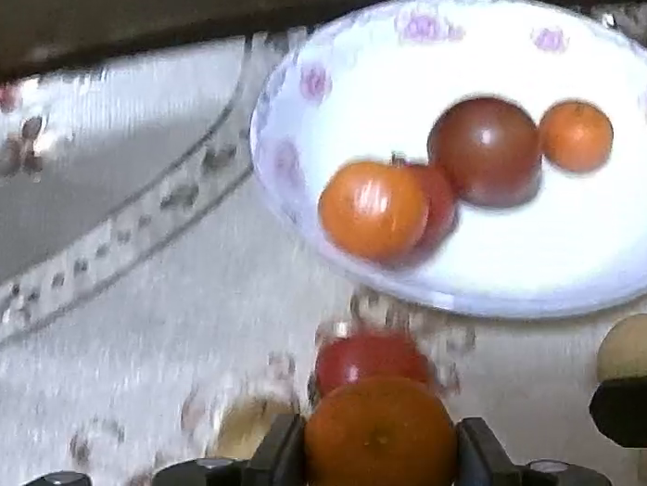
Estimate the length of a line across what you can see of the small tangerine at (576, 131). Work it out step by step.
Real span ≈ 2.9 cm
Edge pixels: (576, 100), (576, 174)
Apparent span = 174 − 100 = 74 px
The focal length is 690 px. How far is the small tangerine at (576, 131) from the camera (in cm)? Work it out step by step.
Distance = focal length × real span / apparent span = 690 × 2.9 / 74 = 27.0 cm
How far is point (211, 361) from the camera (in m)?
0.220
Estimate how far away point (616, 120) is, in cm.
28.0
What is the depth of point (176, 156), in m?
0.280
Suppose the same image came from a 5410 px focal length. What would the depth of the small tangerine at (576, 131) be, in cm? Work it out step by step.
Distance = focal length × real span / apparent span = 5410 × 2.9 / 74 = 212.0 cm
